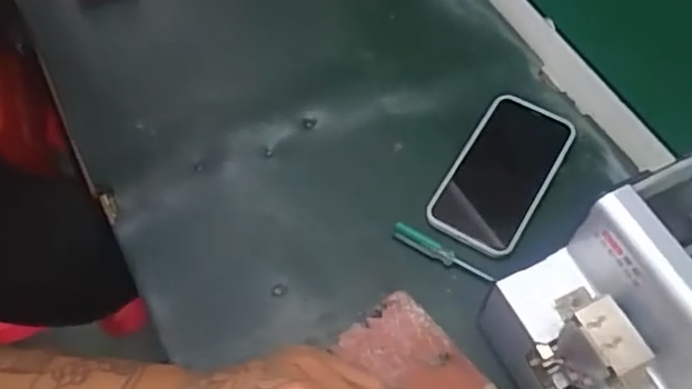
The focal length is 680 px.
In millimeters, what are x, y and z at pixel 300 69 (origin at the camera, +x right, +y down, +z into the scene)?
(-42, -117, 638)

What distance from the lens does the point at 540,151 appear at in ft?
1.904

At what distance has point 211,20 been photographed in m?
0.682

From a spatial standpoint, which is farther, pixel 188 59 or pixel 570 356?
pixel 188 59

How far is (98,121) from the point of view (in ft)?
1.994

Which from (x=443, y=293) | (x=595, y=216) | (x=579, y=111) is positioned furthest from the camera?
(x=579, y=111)

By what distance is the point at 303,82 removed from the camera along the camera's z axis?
63.0 cm

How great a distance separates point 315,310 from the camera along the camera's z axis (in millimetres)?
519

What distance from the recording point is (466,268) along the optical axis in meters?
0.532

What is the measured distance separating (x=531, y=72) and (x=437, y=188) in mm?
153

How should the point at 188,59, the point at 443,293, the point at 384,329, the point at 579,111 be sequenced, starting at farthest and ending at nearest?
the point at 188,59 > the point at 579,111 > the point at 443,293 > the point at 384,329

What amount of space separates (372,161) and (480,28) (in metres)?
0.176

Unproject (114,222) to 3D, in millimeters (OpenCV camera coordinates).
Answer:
(-186, 23, 549)

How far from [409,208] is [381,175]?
0.132ft

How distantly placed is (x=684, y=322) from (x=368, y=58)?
35.6 centimetres

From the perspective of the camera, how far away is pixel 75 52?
669mm

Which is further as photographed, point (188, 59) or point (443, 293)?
point (188, 59)

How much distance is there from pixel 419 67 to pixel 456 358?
0.908ft

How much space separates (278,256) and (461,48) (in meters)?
0.258

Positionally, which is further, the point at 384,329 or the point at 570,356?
the point at 384,329

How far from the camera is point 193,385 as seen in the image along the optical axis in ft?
1.349

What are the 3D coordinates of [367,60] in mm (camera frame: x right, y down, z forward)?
(20, -123, 625)

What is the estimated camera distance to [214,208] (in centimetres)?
56.3
